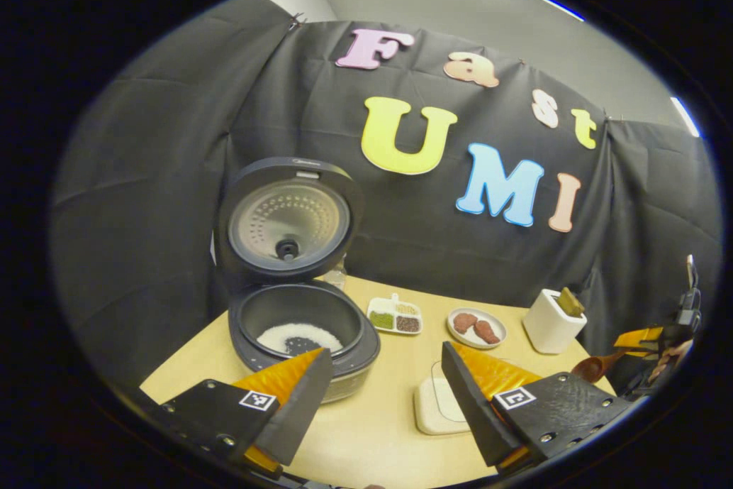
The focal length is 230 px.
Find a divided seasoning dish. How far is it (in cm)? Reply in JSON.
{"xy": [394, 316], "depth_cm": 64.9}
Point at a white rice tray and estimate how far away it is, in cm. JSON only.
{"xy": [437, 407], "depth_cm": 27.7}
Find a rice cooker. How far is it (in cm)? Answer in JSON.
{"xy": [300, 333], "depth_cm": 41.3}
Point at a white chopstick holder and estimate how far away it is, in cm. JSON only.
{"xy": [554, 322], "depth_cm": 51.9}
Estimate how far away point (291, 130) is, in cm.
70.2
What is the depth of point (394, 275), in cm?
90.6
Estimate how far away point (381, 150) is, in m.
0.758
